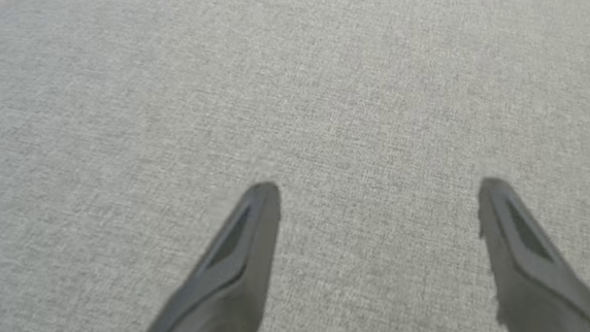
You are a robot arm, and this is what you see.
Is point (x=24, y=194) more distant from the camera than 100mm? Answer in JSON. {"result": true}
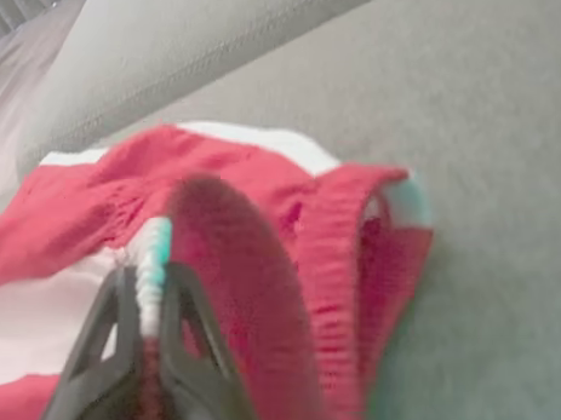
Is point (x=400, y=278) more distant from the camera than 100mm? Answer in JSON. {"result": true}
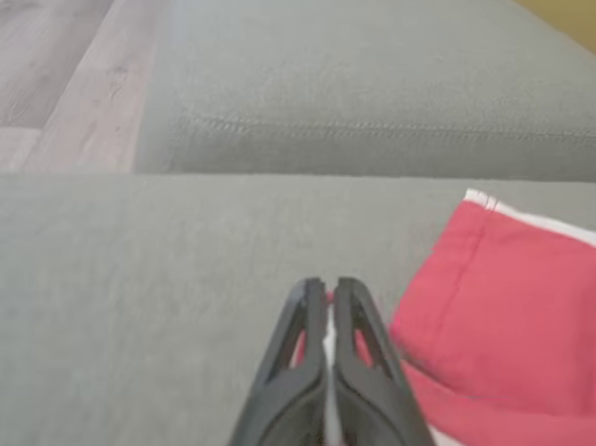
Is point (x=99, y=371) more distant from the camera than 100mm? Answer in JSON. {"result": true}
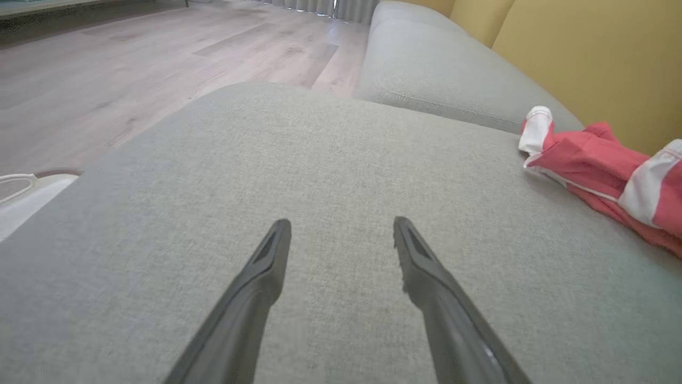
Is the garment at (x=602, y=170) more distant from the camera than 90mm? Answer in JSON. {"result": true}
